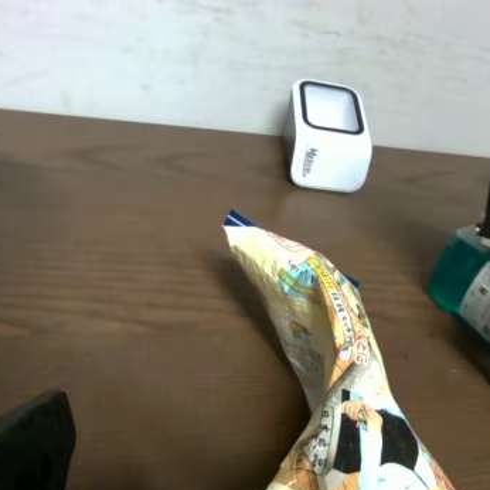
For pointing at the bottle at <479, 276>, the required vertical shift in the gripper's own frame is down.
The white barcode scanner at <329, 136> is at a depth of 491 mm.
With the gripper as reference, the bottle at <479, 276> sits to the right.
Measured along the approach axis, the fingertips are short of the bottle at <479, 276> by 232 mm.
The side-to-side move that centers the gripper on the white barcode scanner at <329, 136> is 42 mm right.
